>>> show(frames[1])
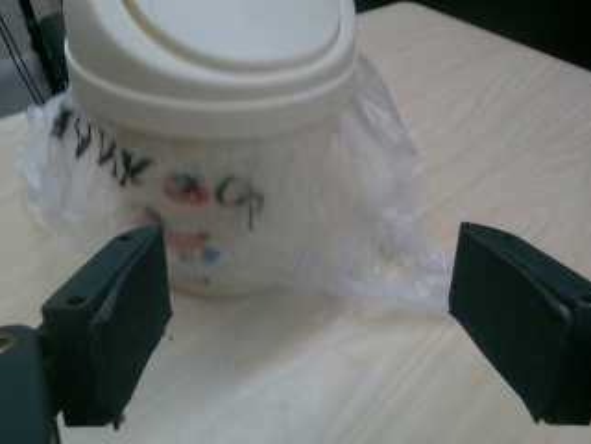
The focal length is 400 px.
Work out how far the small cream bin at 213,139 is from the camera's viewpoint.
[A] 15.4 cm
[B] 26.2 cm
[A] 15.4 cm
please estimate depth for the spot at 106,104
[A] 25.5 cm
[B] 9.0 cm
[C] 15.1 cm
[C] 15.1 cm
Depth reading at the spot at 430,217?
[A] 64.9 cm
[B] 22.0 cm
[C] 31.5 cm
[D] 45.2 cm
[C] 31.5 cm
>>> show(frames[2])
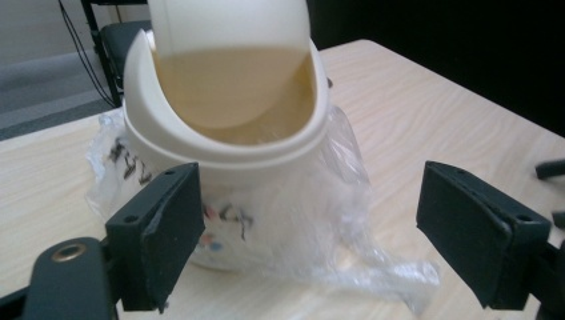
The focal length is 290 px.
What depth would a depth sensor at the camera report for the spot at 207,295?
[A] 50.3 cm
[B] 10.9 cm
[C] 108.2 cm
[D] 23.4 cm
[D] 23.4 cm
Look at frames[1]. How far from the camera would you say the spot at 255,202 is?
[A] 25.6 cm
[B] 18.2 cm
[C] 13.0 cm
[B] 18.2 cm
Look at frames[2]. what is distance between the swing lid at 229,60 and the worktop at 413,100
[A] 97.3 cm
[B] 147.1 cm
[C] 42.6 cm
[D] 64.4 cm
[C] 42.6 cm
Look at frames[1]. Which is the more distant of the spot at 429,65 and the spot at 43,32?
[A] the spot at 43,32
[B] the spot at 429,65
[A] the spot at 43,32
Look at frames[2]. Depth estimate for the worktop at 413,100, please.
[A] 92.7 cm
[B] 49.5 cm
[B] 49.5 cm
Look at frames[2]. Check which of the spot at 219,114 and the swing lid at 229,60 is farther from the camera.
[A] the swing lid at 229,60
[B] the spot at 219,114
[B] the spot at 219,114
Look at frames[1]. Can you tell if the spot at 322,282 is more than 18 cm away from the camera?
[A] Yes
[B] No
[A] Yes
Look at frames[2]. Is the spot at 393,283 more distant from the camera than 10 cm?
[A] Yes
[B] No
[A] Yes
